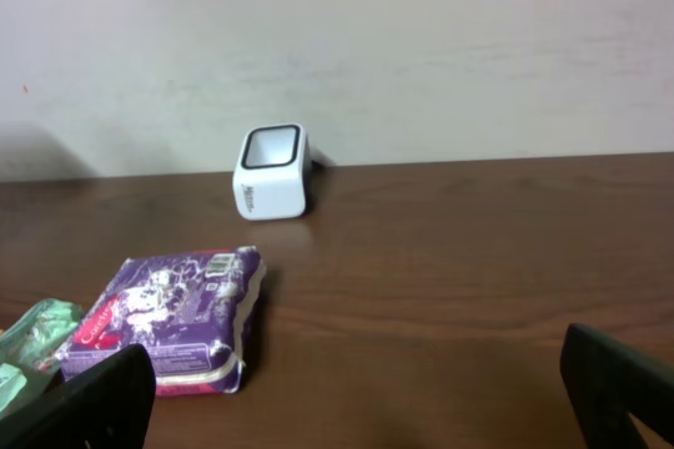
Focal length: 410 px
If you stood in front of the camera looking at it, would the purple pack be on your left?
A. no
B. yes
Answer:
A.
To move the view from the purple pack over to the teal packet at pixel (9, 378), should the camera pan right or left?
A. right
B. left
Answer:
B.
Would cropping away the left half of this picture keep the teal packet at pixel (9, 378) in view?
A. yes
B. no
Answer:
B.
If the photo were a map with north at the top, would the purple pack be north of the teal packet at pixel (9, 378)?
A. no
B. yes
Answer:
B.
